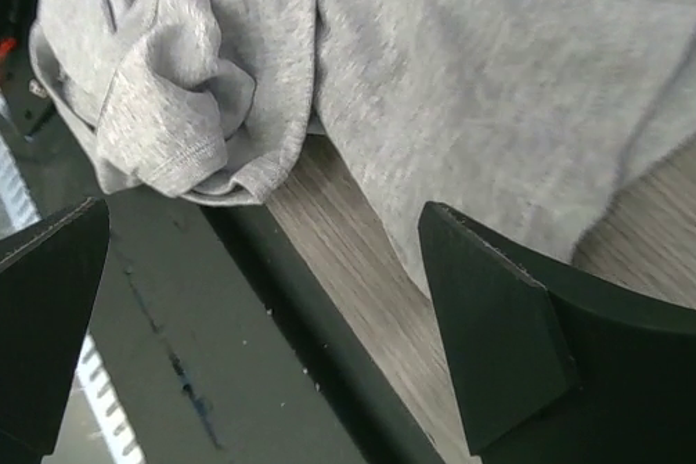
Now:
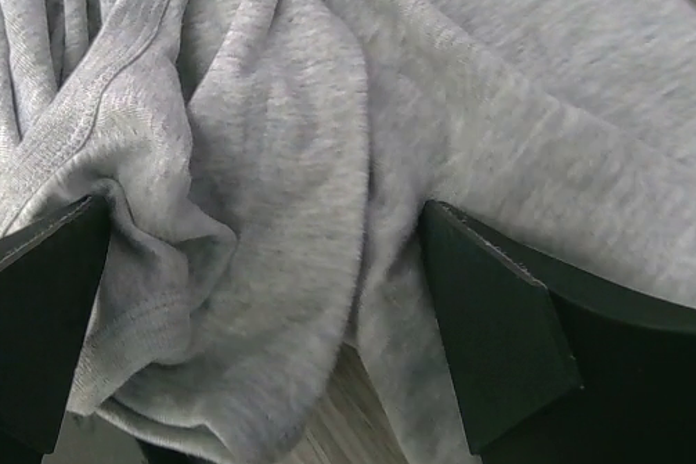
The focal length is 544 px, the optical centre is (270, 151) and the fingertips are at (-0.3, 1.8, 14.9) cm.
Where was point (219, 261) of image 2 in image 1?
[246, 99]
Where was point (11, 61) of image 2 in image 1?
out of view
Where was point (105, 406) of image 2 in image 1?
[184, 193]
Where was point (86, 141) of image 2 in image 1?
[151, 26]
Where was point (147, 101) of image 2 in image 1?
out of view
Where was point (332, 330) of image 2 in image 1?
[301, 113]
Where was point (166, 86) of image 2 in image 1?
out of view
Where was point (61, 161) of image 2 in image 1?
[137, 40]
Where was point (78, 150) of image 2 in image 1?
[146, 32]
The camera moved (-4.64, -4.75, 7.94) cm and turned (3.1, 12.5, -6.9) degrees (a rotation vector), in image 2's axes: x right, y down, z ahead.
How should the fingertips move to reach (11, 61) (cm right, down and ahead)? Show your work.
In image 1: out of view, so can't triangulate
Depth: about 15.4 cm
Right of the camera = (x - centre x) * depth / focal length = (11 - 270) * 15.4 / 544 = -7.3 cm
Down from the camera = (y - centre y) * depth / focal length = (61 - 151) * 15.4 / 544 = -2.5 cm
From the fingertips = (right, down, depth) - fingertips = (-7.3, -2.5, 15.4) - (-0.3, 1.8, 14.9) = (-7.0, -4.3, 0.5) cm
Is that point where the fingertips would close? no
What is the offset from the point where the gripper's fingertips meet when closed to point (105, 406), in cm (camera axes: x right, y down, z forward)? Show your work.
In image 1: (184, 193)
Lens distortion: small
With the camera's turn undone = (184, 193) rotated by (-3.1, -12.5, 6.9) degrees = (49, 208)
Parallax in y = 208 - 406 = -198 px
Pixels from centre = 208 - 151 = 57 px
Depth = (focal length * move down - pixels from centre * move ahead) / parallax = (544 * (-4.75) - 57 * 7.94) / (-198) = (-2584 - 452.58) / (-198) = -3036.58 / (-198) = 15.3 cm
Right of the camera = (x - centre x) * depth / focal length = (105 - 270) * 15.3 / 544 = -4.6 cm
Down from the camera = (y - centre y) * depth / focal length = (406 - 151) * 15.3 / 544 = 7.2 cm
From the fingertips = (right, down, depth) - fingertips = (-4.6, 7.2, 15.3) - (-0.3, 1.8, 14.9) = (-4.3, 5.4, 0.4) cm
Is that point where the fingertips would close? no
